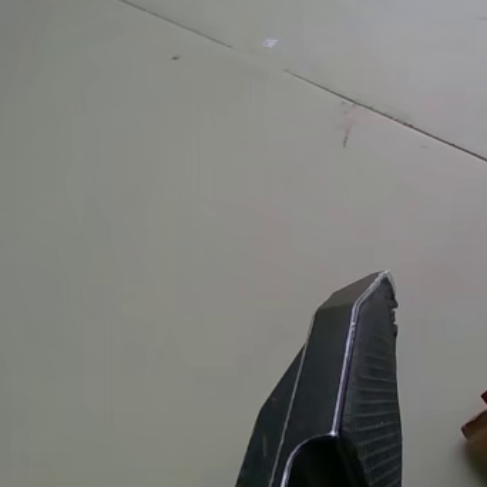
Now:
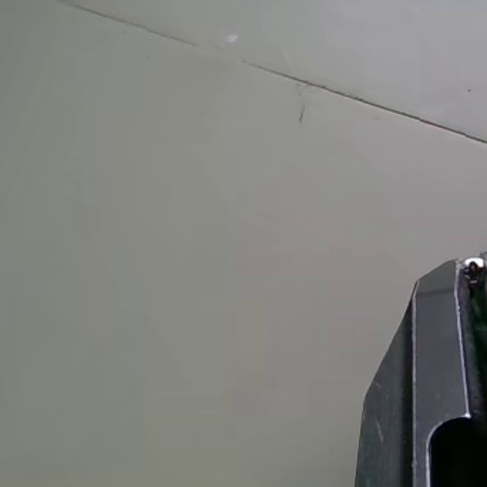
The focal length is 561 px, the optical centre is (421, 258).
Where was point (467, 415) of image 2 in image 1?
on the gripper
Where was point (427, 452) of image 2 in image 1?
on the gripper
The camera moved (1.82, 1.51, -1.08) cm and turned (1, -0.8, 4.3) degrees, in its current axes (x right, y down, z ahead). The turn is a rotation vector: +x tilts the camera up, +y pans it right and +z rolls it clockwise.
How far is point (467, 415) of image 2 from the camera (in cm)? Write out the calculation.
In image 1: it moves with the camera, so can't triangulate
Depth: about 6.2 cm
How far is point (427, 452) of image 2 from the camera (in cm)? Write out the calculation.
In image 1: it moves with the camera, so can't triangulate
Depth: about 5.9 cm
